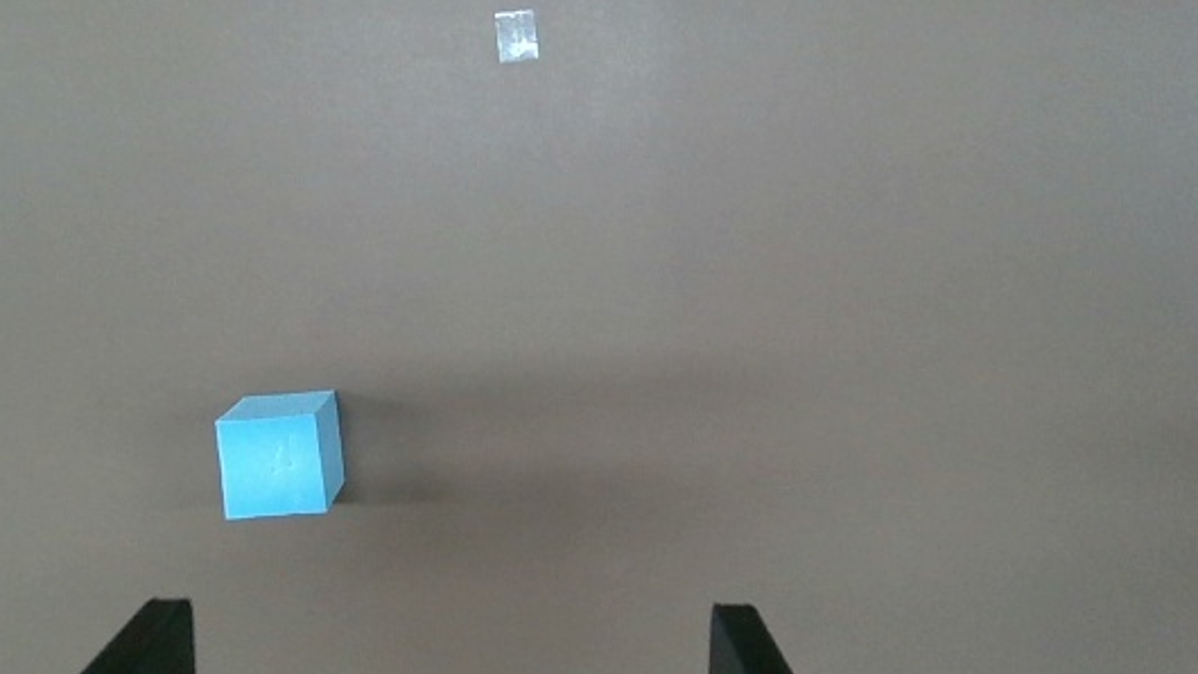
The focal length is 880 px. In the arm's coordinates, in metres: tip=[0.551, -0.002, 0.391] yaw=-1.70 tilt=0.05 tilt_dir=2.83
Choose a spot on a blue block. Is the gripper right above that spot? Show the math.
Blue block: pixel (281, 444)
Where the gripper would land: (501, 299)
Offset right in the image ≈ -0.133 m
Offset up in the image ≈ -0.079 m
Image right, in the arm's axes = (cos(yaw), sin(yaw)) = (cos(-1.70), sin(-1.70)) = (-0.129, -0.992)
Image up, in the arm's axes = (-sin(yaw), cos(yaw)) = (0.992, -0.129)
Move = offset right × image right + offset up × image up = -0.133 × (-0.129, -0.992) + (-0.079) × (0.992, -0.129) = (-0.061, 0.142) m
New position = tip + move = (0.551, -0.002) + (-0.061, 0.142) = (0.490, 0.140) m
Length of the move = √((-0.061)² + 0.142²) = 0.155 m
Lined up (within 0.02 m)? 0.155 ≥ 0.02, so no
